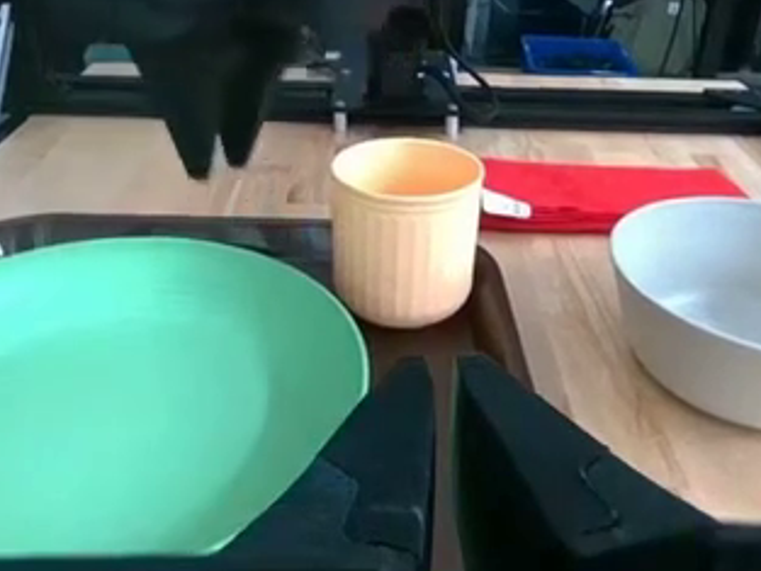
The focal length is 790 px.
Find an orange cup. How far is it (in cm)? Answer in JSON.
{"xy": [407, 229], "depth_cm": 41.6}
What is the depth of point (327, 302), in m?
0.414
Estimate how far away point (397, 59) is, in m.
0.770
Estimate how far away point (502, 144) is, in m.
0.734
